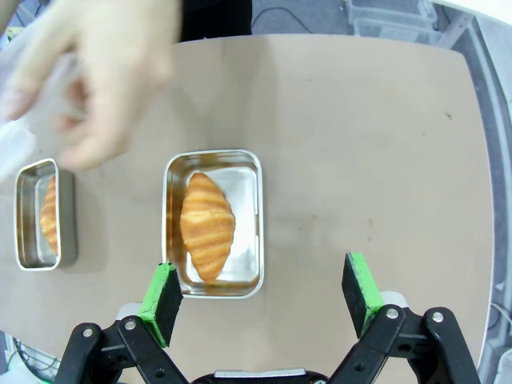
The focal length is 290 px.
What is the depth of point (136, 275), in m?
0.408
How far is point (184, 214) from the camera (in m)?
0.363
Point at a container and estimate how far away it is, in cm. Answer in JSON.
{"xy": [34, 254], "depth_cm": 42.8}
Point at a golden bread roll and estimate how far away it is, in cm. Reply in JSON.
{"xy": [206, 220], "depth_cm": 35.7}
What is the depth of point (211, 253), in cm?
36.3
